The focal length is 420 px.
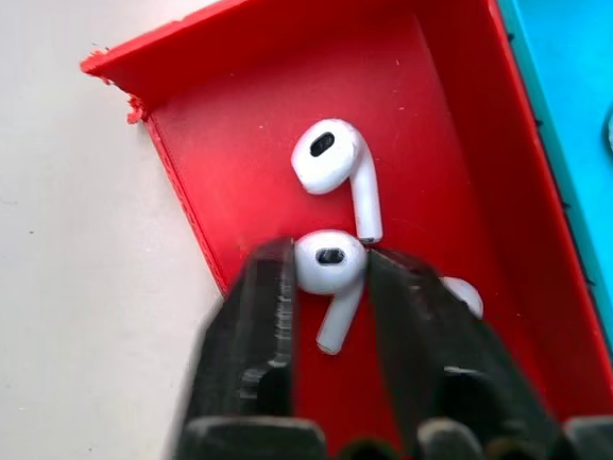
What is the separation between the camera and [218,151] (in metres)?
0.104

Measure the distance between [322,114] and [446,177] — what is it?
35 mm

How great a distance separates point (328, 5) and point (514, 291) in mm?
82

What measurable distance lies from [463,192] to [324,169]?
0.038 metres

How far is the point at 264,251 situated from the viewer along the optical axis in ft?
0.293

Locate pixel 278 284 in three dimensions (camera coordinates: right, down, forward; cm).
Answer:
(-0.5, 1.0, 7.6)

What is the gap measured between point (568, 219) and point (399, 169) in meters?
0.040

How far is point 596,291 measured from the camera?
0.078 meters

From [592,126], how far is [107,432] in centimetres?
14.9

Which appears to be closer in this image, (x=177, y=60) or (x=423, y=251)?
(x=177, y=60)

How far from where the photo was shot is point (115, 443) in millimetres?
110

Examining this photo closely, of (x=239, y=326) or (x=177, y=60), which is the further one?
(x=177, y=60)

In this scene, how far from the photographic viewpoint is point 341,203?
10.5cm

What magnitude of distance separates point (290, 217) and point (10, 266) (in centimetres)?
7.3

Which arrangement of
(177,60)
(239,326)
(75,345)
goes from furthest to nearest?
(75,345) → (177,60) → (239,326)

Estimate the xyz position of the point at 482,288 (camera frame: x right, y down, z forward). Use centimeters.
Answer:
(4.6, 1.5, 10.9)

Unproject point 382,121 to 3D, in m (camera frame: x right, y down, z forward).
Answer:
(0.019, -0.027, 0.104)

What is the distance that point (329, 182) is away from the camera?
0.097 metres

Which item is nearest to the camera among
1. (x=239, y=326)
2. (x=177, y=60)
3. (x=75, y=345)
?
(x=239, y=326)

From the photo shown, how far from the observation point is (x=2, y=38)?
101 mm

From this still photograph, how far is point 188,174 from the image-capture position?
4.12 inches

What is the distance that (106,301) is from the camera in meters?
0.106

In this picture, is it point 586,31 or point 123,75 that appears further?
point 586,31
